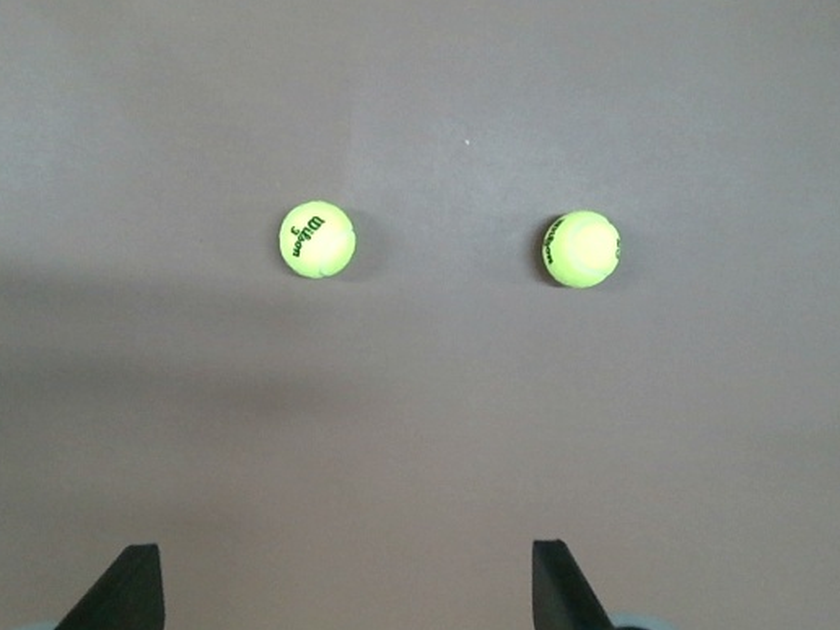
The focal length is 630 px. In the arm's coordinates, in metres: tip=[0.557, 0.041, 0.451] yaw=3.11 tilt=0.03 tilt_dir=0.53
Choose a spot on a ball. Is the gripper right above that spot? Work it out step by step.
Ball: pixel (318, 240)
Spot straight below the gripper: (384, 324)
Offset right in the picture ≈ -0.054 m
Offset up in the picture ≈ 0.082 m
Picture right, in the arm's axes = (cos(yaw), sin(yaw)) = (cos(3.11), sin(3.11)) = (-1.000, 0.032)
Picture up, in the arm's axes = (-sin(yaw), cos(yaw)) = (-0.032, -1.000)
Move = offset right × picture right + offset up × picture up = -0.054 × (-1.000, 0.032) + 0.082 × (-0.032, -1.000) = (0.051, -0.084) m
Goal = tip + move = (0.557, 0.041) + (0.051, -0.084) = (0.608, -0.043) m
Distance to move = √(0.051² + (-0.084)²) = 0.098 m
Lined up (within 0.02 m)? 0.098 ≥ 0.02, so no
